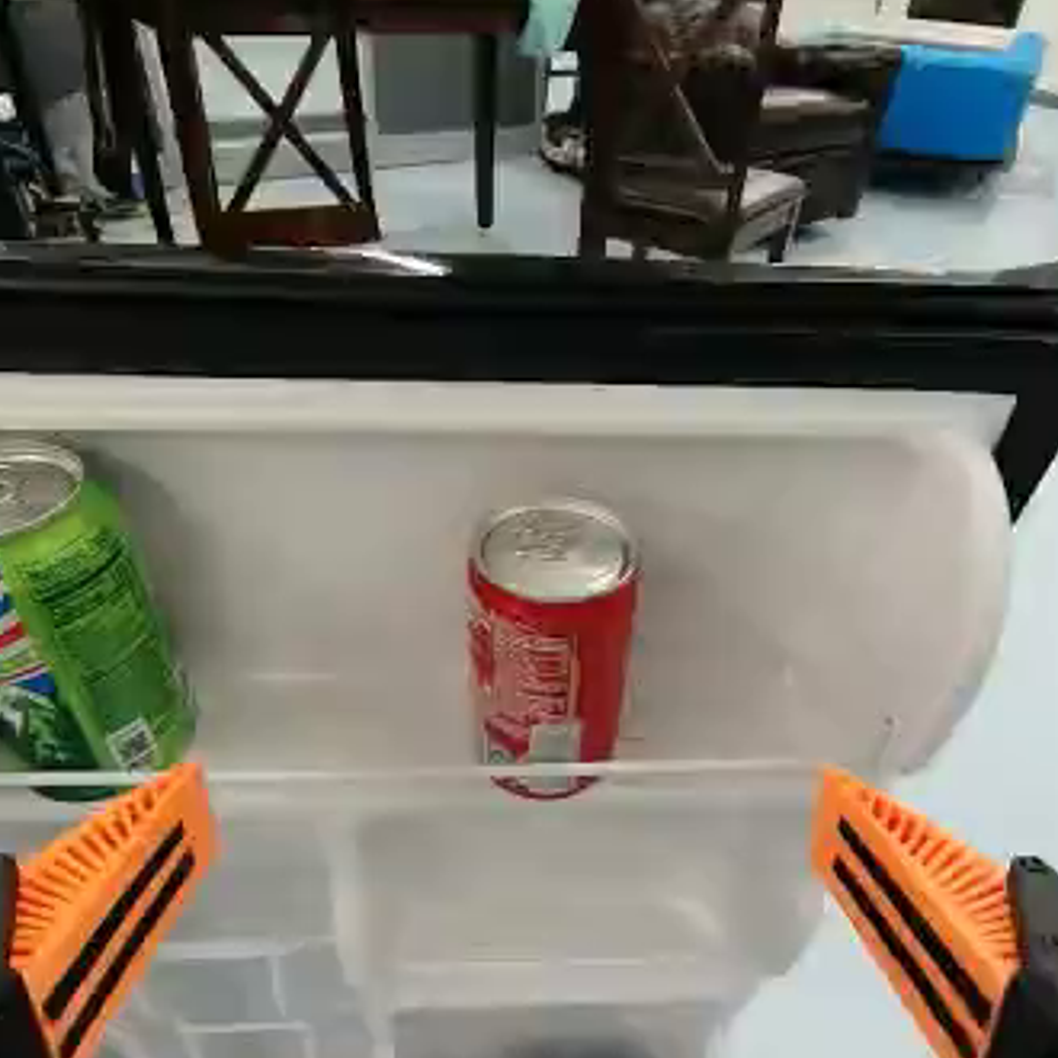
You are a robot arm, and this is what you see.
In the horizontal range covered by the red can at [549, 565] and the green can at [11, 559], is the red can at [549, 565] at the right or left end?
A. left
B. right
B
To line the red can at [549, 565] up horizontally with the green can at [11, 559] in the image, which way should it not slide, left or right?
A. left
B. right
B
